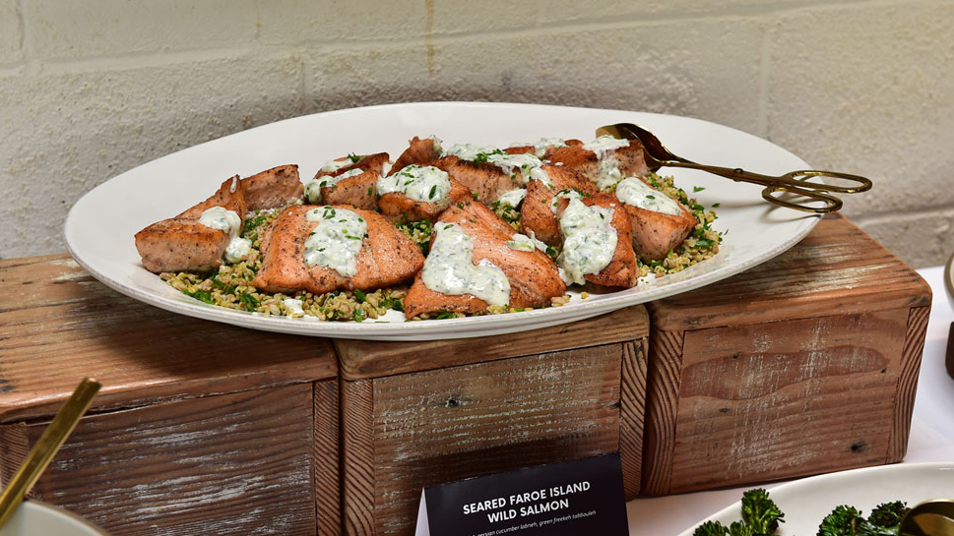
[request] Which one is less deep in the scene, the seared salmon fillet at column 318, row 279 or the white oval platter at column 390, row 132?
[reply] the seared salmon fillet
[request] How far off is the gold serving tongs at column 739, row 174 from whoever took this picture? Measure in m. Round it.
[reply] roughly 1.15 m
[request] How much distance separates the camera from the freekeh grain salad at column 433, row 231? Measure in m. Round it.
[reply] roughly 1.06 m
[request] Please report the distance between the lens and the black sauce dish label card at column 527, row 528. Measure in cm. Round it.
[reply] roughly 100 cm
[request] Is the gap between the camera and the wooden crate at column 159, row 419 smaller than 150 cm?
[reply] yes
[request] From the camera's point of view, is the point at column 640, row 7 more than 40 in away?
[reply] yes
